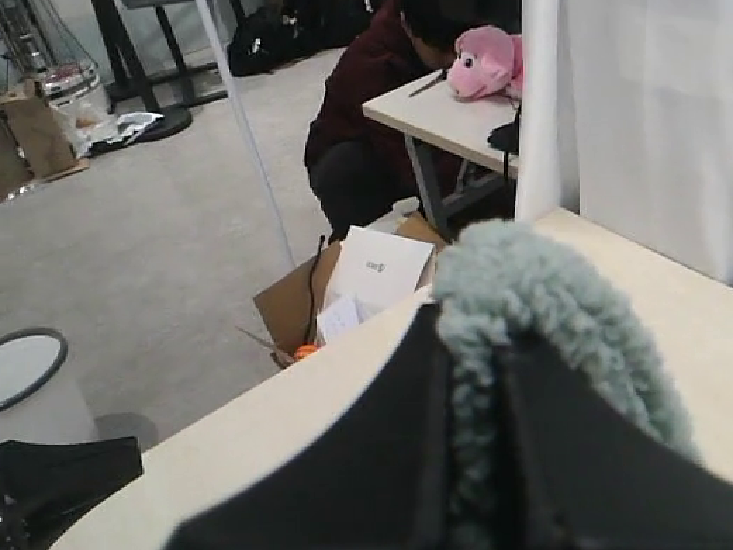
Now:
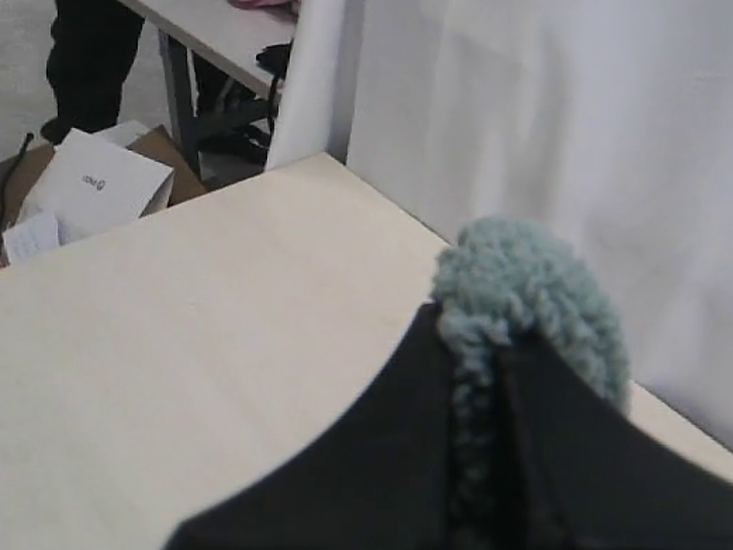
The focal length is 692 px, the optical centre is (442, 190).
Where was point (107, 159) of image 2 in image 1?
[381, 246]
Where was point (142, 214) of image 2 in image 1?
[417, 287]
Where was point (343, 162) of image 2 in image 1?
[577, 212]
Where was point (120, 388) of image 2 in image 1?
hidden
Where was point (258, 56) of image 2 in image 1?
[488, 139]
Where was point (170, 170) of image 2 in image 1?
[432, 247]
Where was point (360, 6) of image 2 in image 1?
[570, 82]
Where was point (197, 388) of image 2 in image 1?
hidden
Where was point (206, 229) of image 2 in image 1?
hidden
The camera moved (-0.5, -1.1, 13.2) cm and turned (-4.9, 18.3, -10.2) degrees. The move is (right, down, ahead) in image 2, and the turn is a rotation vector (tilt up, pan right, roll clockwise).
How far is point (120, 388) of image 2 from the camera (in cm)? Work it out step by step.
Match in image 1: hidden, so can't triangulate
Depth ≈ 50.3 cm
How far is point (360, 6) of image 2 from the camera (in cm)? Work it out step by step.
Match in image 1: (570, 82)
Lens distortion: small
Corrected for the turn = (570, 82) rotated by (4.9, -18.3, 10.2) degrees = (371, 27)
Parallax in y = 27 − 6 = 21 px
Pixels from centre = 27 − 190 = -163 px
Depth = (focal length × move down − pixels from centre × move ahead) / parallax = (692 × (-1.1) − (-163) × 13.2) / 21 = (-761.2 − (-2151.6)) / 21 = 1390.4 / 21 = 66.2 cm
